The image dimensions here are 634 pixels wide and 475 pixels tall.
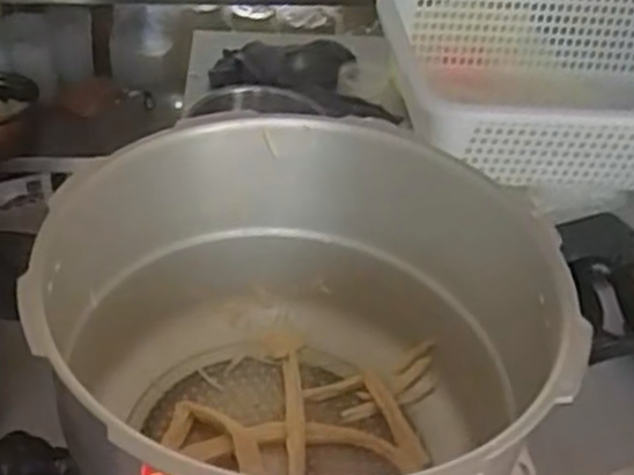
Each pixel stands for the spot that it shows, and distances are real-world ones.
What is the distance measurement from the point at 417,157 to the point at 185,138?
0.176 meters

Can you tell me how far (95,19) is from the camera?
6.649ft

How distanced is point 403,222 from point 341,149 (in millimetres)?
75

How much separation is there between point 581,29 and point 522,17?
0.265ft

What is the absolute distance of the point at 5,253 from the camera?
548 mm

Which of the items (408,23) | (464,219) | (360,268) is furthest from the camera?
(408,23)

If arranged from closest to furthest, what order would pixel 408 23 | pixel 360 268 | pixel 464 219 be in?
pixel 464 219
pixel 360 268
pixel 408 23

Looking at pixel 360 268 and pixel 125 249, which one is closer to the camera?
pixel 125 249

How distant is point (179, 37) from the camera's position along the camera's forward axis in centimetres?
213.1

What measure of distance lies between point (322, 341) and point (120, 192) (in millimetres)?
248

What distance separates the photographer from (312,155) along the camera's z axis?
0.679 meters

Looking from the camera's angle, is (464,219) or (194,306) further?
(194,306)

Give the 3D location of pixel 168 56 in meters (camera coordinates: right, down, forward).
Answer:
(-0.386, -0.471, 2.166)

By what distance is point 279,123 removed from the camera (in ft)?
2.236

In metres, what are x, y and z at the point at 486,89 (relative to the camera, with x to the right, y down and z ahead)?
(0.227, -0.204, 1.224)

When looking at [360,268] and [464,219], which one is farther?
[360,268]

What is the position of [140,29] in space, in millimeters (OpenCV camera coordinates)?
(-456, -538, 2149)

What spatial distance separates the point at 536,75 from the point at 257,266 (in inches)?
24.61

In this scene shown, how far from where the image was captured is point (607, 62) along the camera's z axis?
120.1 centimetres

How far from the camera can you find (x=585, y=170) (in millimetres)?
963

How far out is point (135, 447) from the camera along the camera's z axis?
0.426 m

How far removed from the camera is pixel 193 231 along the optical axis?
0.711 m

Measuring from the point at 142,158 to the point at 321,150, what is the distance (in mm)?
141
